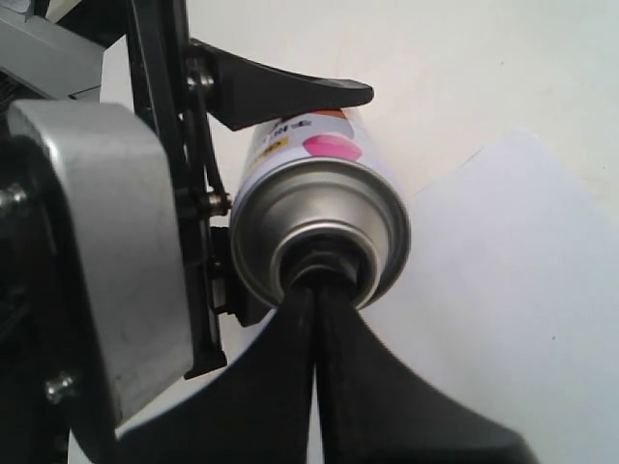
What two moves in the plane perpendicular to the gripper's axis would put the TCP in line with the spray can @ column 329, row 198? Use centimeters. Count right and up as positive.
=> [0.4, 3.0]
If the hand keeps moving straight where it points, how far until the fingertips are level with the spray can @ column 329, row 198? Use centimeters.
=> 2.6
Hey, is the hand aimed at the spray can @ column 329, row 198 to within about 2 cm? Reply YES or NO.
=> NO
